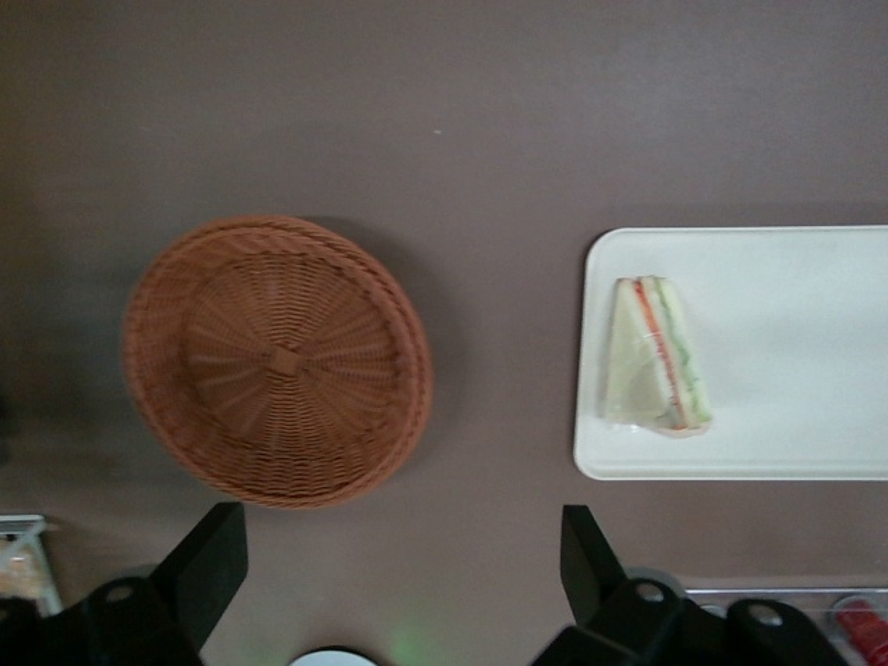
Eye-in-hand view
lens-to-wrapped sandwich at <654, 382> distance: 18.4 inches
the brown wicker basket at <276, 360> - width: 11.4 inches
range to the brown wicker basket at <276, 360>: 21.2 inches
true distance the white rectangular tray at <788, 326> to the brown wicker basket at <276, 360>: 20.0 inches
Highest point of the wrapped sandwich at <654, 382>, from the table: 4.3 inches
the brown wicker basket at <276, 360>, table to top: 2.4 inches
